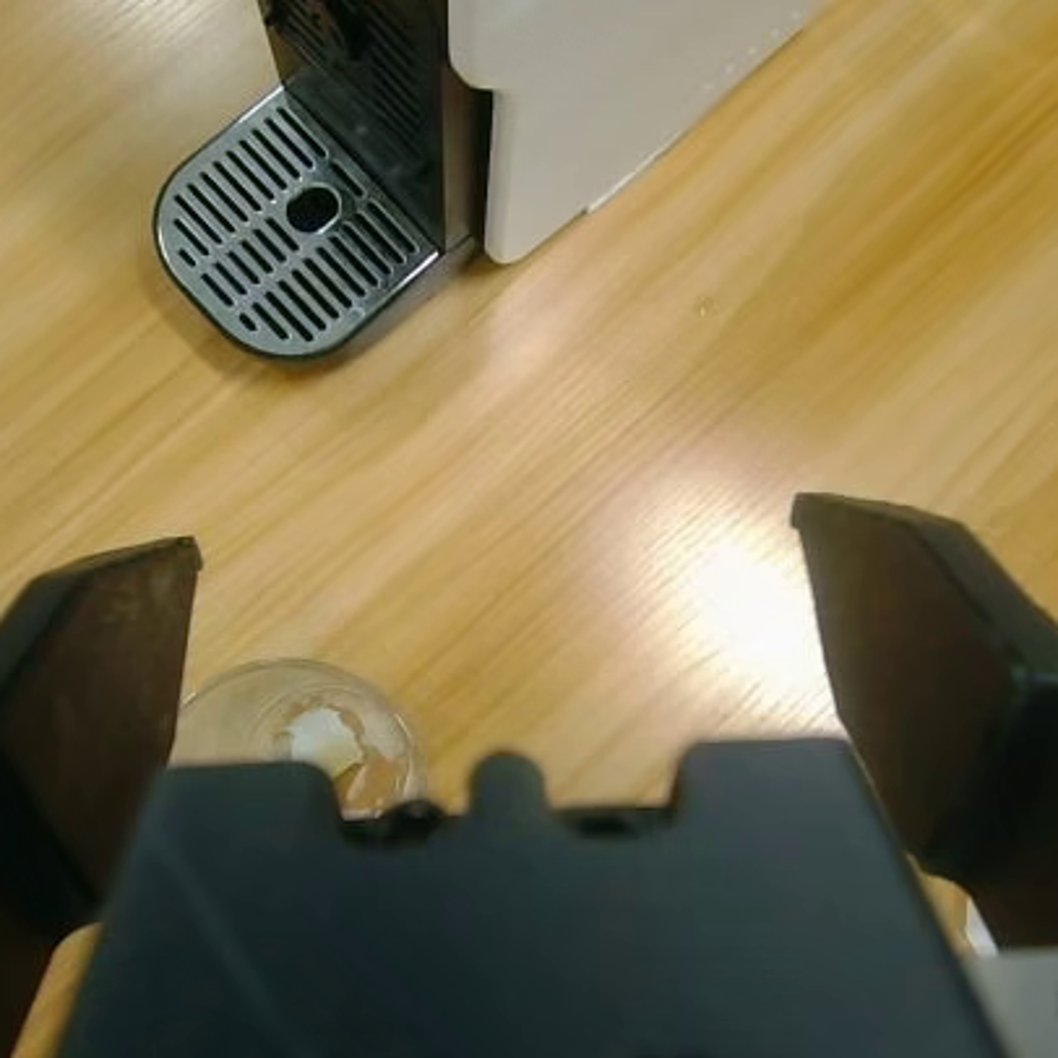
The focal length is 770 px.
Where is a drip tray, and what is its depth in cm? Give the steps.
Location: (280, 235)
Endpoints: (201, 151), (364, 327)
Apparent span = sqrt((364 - 201)^2 + (327 - 151)^2) = 240 px
Physical span ≈ 8.3 cm
Distance from the camera = focal length * physical span / apparent span = 770 * 8.3 / 240 = 26.6 cm
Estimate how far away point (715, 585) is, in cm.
28.8
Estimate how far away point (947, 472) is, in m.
0.297
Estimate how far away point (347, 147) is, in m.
0.265
